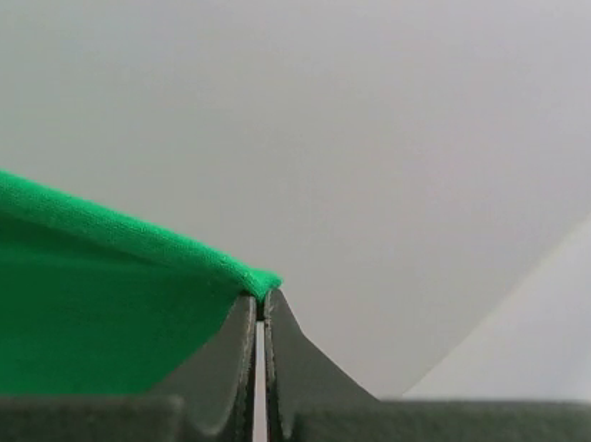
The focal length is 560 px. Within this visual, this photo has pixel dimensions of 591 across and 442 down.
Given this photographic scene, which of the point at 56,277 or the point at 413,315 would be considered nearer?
the point at 56,277

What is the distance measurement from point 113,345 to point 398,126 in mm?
502

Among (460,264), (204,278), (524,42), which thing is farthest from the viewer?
(460,264)

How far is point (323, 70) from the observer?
605mm

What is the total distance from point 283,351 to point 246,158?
1.825 ft

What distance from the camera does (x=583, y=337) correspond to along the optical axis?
0.59 meters

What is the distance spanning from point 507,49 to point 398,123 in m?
0.13

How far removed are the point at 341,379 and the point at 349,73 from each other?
1.800ft

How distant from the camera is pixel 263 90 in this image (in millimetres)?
617

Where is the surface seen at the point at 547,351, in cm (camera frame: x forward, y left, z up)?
(59.8, -26.4, -13.7)

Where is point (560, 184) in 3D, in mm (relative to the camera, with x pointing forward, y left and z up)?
(625, -288, 40)

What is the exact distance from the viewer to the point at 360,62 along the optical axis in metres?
0.60

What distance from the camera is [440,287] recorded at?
2.223 ft

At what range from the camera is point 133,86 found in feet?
2.06

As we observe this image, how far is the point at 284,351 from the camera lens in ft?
0.33

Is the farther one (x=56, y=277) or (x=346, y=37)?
(x=346, y=37)

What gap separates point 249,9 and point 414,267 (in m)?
0.35

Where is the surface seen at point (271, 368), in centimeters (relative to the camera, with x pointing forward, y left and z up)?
(9.3, 0.4, -2.5)

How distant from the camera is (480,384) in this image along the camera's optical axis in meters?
0.63

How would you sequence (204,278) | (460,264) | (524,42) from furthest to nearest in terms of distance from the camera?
(460,264), (524,42), (204,278)

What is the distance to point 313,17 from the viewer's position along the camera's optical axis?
0.59 m

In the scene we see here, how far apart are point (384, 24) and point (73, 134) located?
37.3cm

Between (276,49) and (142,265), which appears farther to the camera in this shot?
(276,49)
